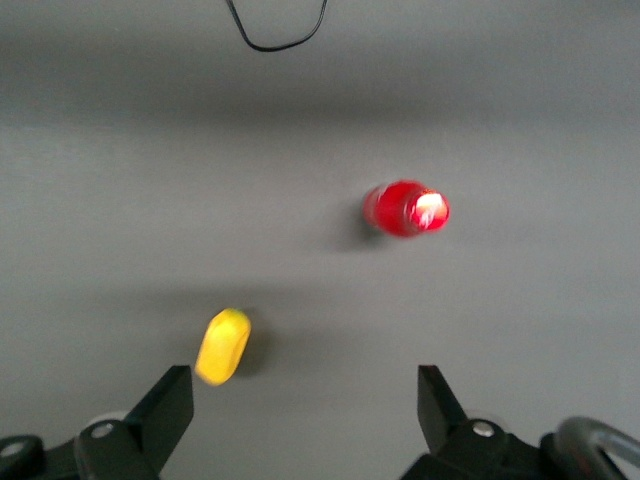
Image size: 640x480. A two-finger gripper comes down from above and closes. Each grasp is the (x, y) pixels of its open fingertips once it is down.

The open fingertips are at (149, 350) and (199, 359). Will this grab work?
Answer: No

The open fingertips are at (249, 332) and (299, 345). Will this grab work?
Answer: No

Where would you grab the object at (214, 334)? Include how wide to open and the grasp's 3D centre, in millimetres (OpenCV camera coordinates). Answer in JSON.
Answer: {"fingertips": [[199, 332], [252, 351]], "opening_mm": 63, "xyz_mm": [-110, 114, 431]}

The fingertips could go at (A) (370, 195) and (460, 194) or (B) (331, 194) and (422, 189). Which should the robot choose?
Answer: A

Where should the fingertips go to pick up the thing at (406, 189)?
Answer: [[408, 249], [413, 177]]

